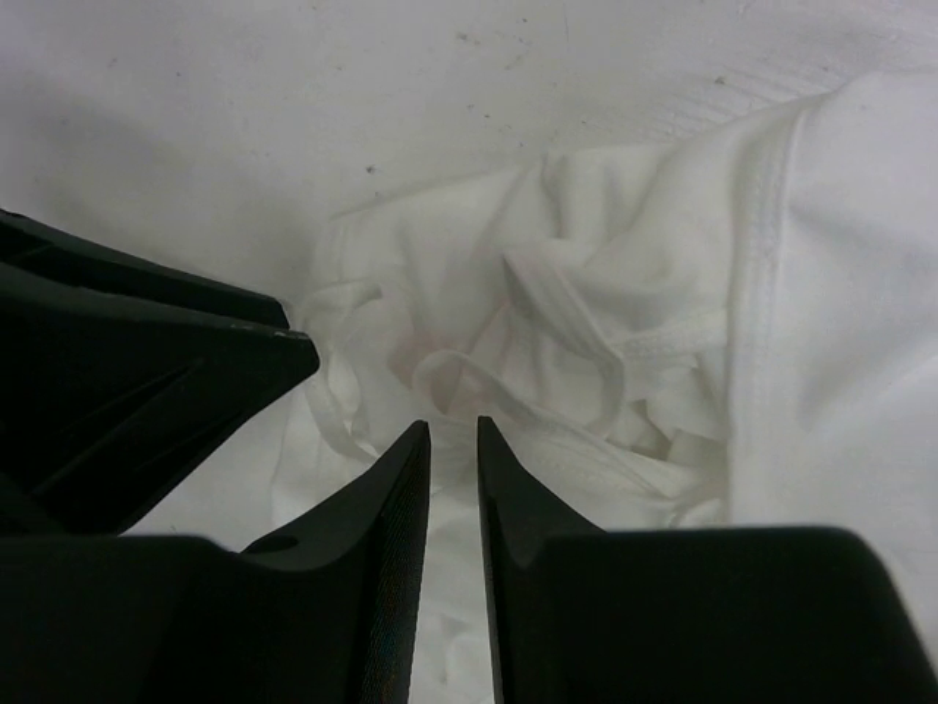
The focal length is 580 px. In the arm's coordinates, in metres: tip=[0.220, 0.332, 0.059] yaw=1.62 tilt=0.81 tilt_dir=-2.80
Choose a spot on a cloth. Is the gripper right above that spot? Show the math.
Cloth: pixel (692, 326)
Spot straight below the gripper: (472, 417)
Error right in the picture ≈ 0.057 m
Error up in the picture ≈ 0.027 m
Picture right, in the arm's axes = (cos(yaw), sin(yaw)) = (cos(1.62), sin(1.62)) = (-0.049, 0.999)
Picture up, in the arm's axes = (-sin(yaw), cos(yaw)) = (-0.999, -0.049)
Move = error right * picture right + error up * picture up = 0.057 * (-0.049, 0.999) + 0.027 * (-0.999, -0.049) = (-0.030, 0.056) m
Target = tip + move = (0.220, 0.332) + (-0.030, 0.056) = (0.190, 0.388) m
Distance to move = sqrt((-0.030)^2 + 0.056^2) = 0.064 m
Lined up (within 0.02 m)? 0.064 >= 0.02, so no
